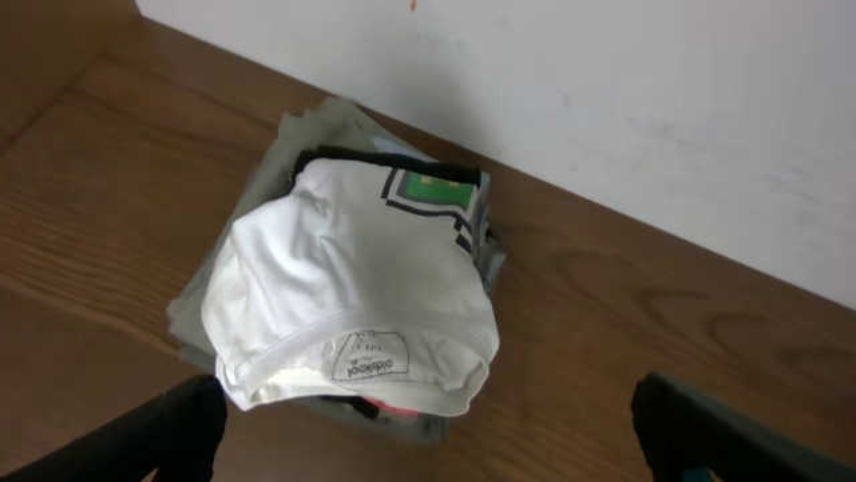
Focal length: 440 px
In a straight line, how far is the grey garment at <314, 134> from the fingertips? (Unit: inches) 16.2
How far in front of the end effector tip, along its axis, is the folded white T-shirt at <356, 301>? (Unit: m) 0.210
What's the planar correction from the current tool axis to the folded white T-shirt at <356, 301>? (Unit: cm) 5.8 to the left / 11.7 down
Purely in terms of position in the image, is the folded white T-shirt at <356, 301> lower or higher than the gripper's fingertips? higher
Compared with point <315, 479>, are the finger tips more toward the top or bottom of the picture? top
